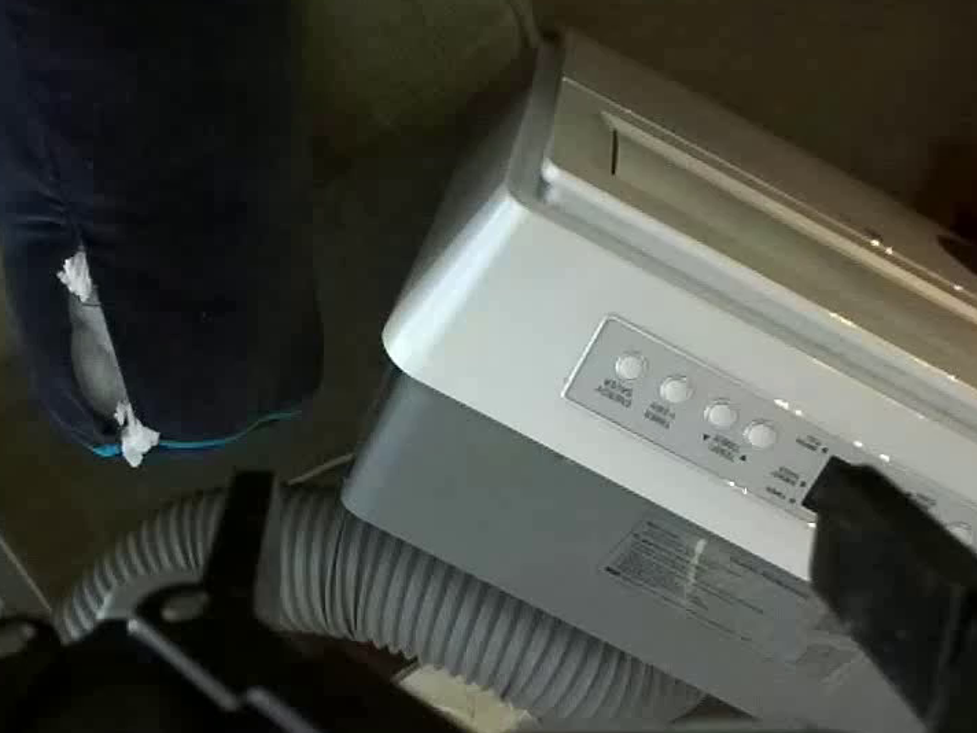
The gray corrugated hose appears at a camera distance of 81.2 cm.
